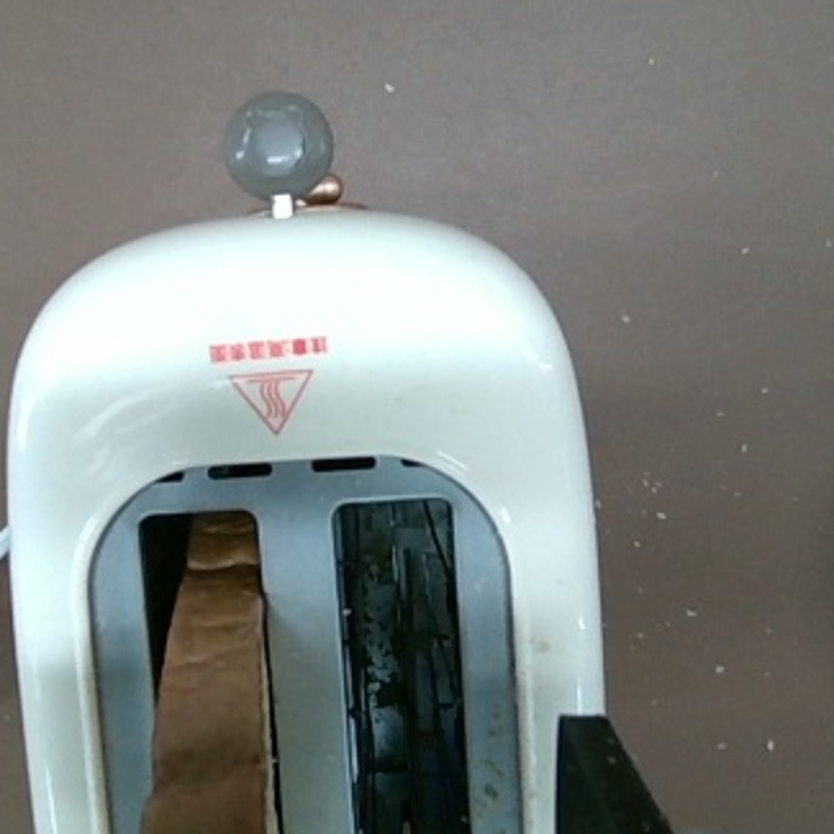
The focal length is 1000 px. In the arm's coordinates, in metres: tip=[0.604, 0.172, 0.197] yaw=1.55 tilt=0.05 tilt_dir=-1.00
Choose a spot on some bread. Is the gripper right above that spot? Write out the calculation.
Bread: pixel (211, 737)
Where the gripper would land: (277, 687)
Gap right in the picture: about -0.010 m
Gap up in the picture: about -0.003 m
Picture right, in the arm's axes = (cos(yaw), sin(yaw)) = (cos(1.55), sin(1.55)) = (0.021, 1.000)
Picture up, in the arm's axes = (-sin(yaw), cos(yaw)) = (-1.000, 0.021)
Move = gap right * picture right + gap up * picture up = -0.010 * (0.021, 1.000) + (-0.003) * (-1.000, 0.021) = (0.003, -0.010) m
New position = tip + move = (0.604, 0.172) + (0.003, -0.010) = (0.607, 0.162) m
Length of the move = sqrt(0.003^2 + (-0.010)^2) = 0.010 m
Lined up (within 0.02 m)? 0.010 < 0.02, so yes
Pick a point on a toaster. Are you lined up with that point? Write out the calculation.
Toaster: pixel (301, 583)
Where the gripper would land: (277, 687)
Gap right in the picture: about 0.002 m
Gap up in the picture: about 0.008 m
Picture right, in the arm's axes = (cos(yaw), sin(yaw)) = (cos(1.55), sin(1.55)) = (0.021, 1.000)
Picture up, in the arm's axes = (-sin(yaw), cos(yaw)) = (-1.000, 0.021)
Move = gap right * picture right + gap up * picture up = 0.002 * (0.021, 1.000) + 0.008 * (-1.000, 0.021) = (-0.008, 0.002) m
New position = tip + move = (0.604, 0.172) + (-0.008, 0.002) = (0.596, 0.174) m
Length of the move = sqrt((-0.008)^2 + 0.002^2) = 0.008 m
Lined up (within 0.02 m)? 0.008 < 0.02, so yes
